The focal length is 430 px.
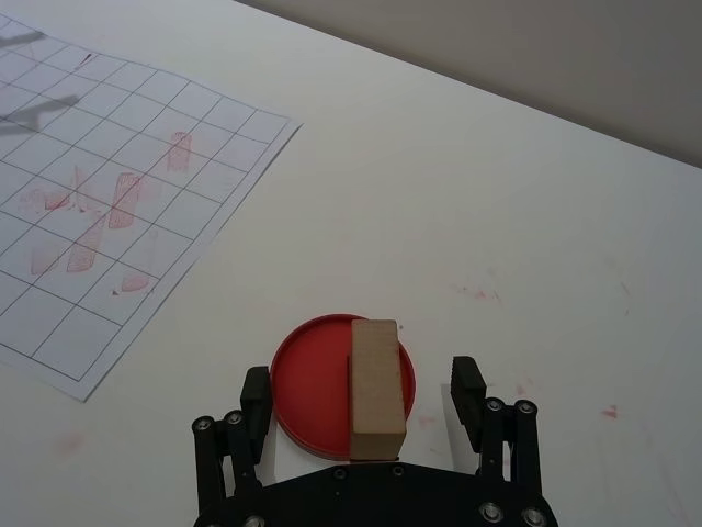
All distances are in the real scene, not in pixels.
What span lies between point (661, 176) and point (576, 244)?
10.4 cm

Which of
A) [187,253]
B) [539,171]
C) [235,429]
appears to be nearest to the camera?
[235,429]

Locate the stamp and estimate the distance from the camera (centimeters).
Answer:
(375, 388), 15.5 centimeters

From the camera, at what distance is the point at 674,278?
258mm

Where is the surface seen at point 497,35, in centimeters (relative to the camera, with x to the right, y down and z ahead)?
(10.8, -17.1, 32.0)

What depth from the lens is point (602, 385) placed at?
213mm

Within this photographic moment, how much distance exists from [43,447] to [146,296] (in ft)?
0.24

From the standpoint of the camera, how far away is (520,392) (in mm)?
206

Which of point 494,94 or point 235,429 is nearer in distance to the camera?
point 235,429

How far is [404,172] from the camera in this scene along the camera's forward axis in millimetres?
282

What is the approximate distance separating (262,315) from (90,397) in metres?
0.08

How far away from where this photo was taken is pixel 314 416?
18.1 cm

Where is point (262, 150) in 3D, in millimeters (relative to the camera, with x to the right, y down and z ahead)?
(-58, -73, 278)

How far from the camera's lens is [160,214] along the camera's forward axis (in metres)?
0.24

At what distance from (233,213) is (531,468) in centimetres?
19.3

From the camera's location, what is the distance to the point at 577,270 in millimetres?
253

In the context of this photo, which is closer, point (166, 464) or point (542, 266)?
point (166, 464)

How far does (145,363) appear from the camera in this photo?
193 mm

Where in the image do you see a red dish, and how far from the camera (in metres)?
(308, 379), 0.191 metres
